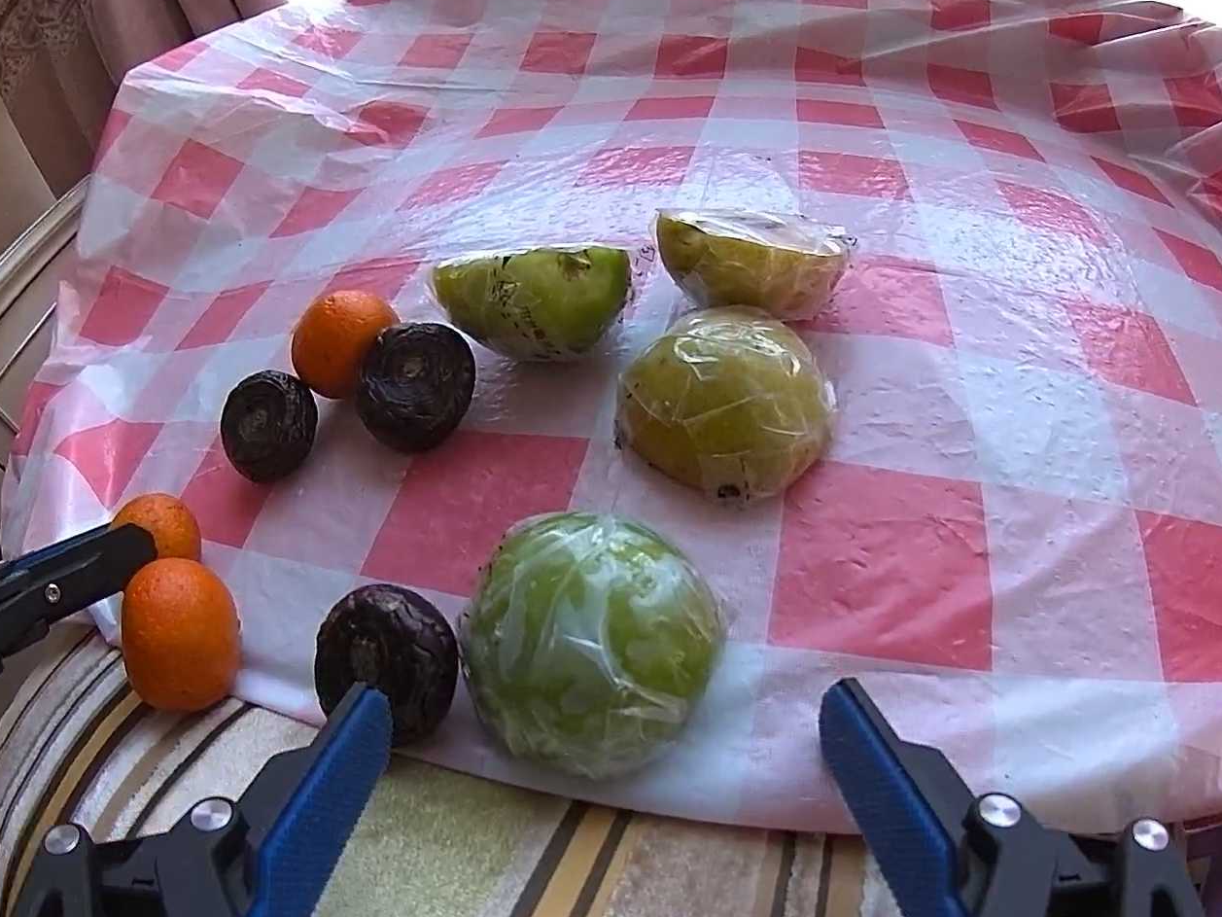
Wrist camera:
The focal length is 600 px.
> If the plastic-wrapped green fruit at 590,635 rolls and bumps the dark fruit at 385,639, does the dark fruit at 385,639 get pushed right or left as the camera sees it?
left
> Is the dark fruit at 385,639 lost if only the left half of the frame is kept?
no
